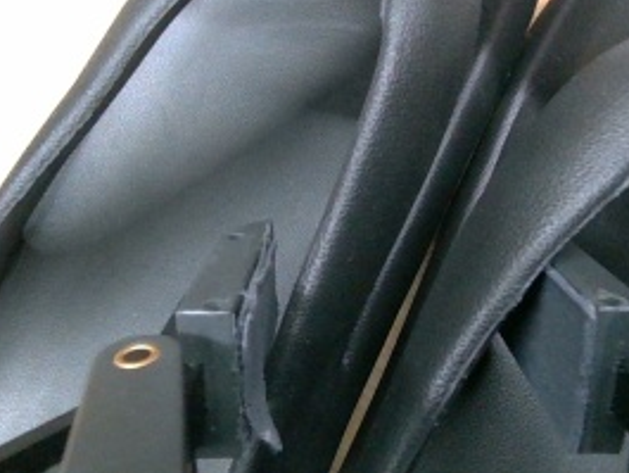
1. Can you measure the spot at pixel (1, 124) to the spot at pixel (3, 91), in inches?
That's roughly 0.5 in.
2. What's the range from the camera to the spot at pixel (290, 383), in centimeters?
Roughly 8.9 cm from the viewpoint.
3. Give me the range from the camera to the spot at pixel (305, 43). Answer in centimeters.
Maybe 15.5 cm.
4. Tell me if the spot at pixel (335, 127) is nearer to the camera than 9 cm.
No
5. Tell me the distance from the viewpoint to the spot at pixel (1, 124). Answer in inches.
Roughly 7.2 in.
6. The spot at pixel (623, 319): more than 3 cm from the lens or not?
Yes
